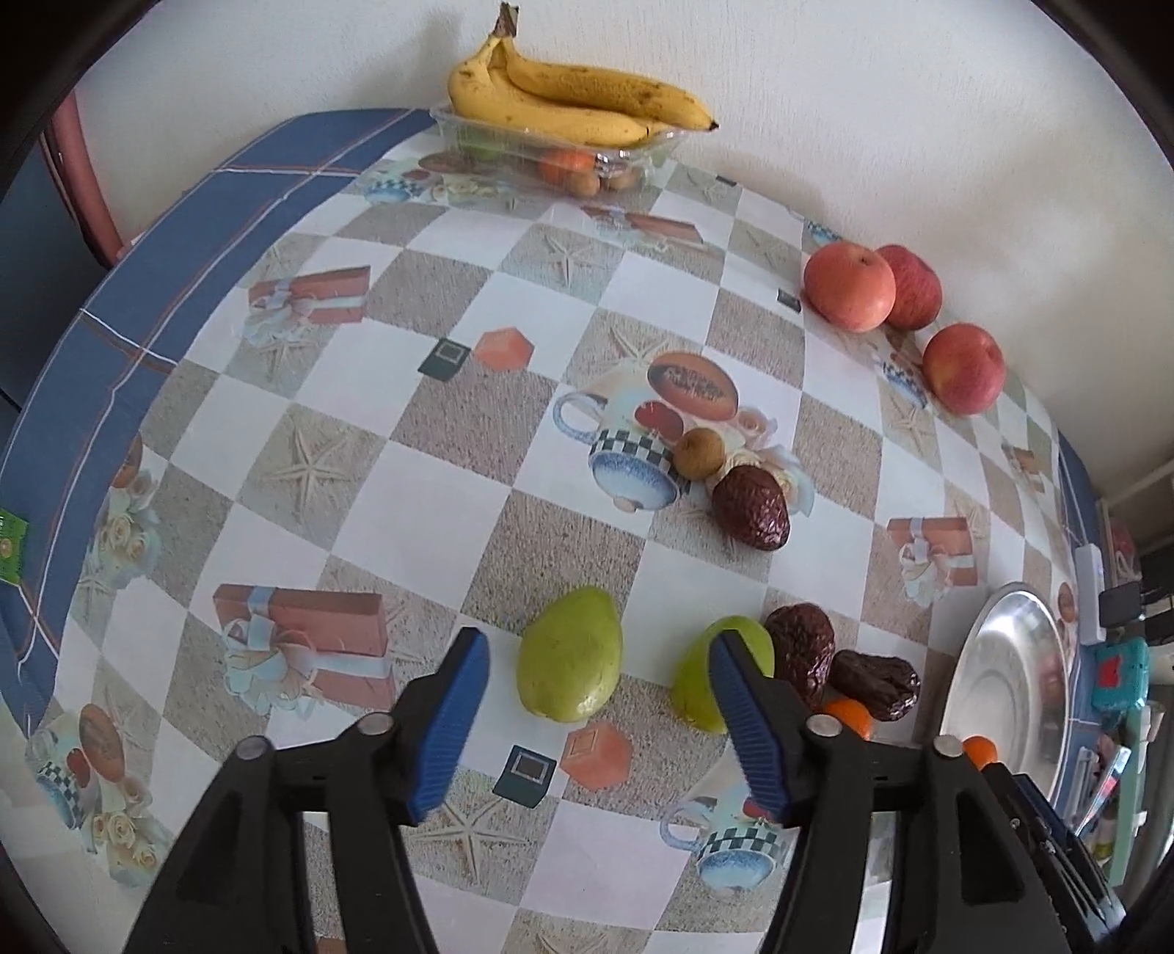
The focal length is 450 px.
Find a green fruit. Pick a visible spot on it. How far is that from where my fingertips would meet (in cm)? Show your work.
Where the fingertips would meet: pixel (593, 633), depth ≈ 13.1 cm
Green fruit: pixel (569, 657), depth ≈ 14.8 cm
Ahead = object depth - fingertip depth = 14.8 - 13.1 = 1.7 cm
Right of the fingertips ≈ -0.8 cm
Down from the fingertips ≈ 1.3 cm
Total distance = sqrt(ahead^2 + right^2 + down^2) = sqrt(1.7^2 + (-0.8)^2 + 1.3^2) = 2.3 cm
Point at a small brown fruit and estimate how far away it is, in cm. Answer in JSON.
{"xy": [748, 501], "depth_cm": 18.6}
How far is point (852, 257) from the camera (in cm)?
23.6
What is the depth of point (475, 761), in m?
0.16
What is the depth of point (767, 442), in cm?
23.0
